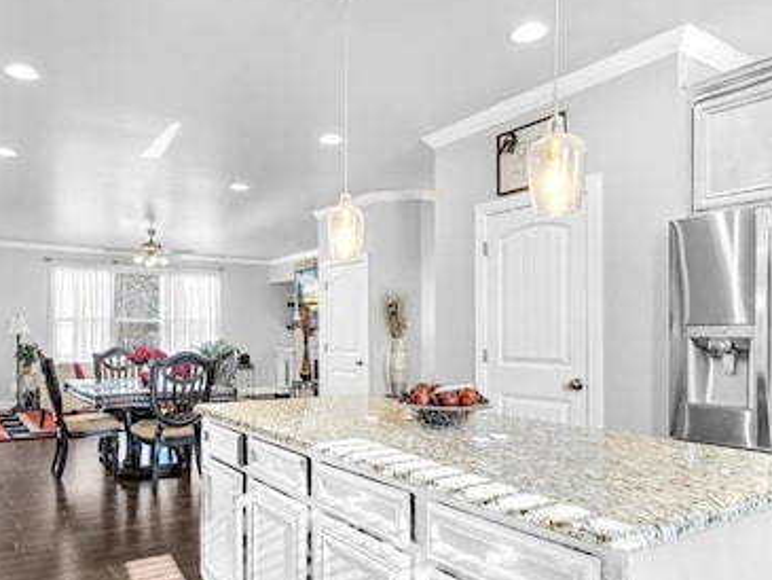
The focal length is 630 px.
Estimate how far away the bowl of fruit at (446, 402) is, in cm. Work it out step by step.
Opposite edges: (405, 398), (488, 402)
Actual size ≈ 28.6 cm
Size in the image = sqrt((488 - 405)^2 + (402 - 398)^2) = 83 px
Depth = focal length * actual size / size in the image = 630 * 28.6 / 83 = 217.1 cm
